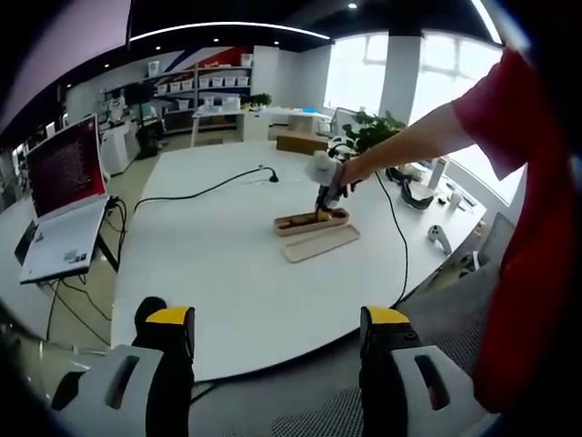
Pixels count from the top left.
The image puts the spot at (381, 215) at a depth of 0.64m.
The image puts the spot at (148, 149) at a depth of 3.37m.
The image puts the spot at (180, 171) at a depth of 0.78m.
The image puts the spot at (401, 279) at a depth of 0.41m.
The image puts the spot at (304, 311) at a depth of 0.34m.
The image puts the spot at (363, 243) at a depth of 0.51m.
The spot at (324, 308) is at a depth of 0.35m.
